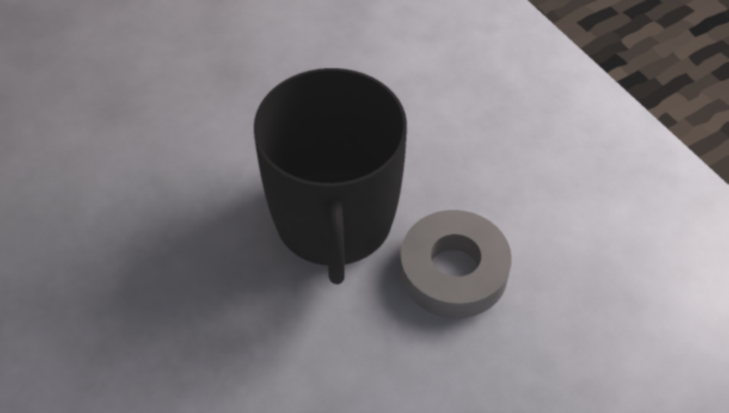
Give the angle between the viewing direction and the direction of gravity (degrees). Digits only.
35
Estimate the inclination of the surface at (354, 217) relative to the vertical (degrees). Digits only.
2
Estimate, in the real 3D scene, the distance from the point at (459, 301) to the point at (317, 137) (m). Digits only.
0.148
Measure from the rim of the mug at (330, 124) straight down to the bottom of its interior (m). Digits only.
0.093
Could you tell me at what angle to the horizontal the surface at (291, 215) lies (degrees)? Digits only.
88
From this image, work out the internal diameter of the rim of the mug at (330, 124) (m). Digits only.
0.087
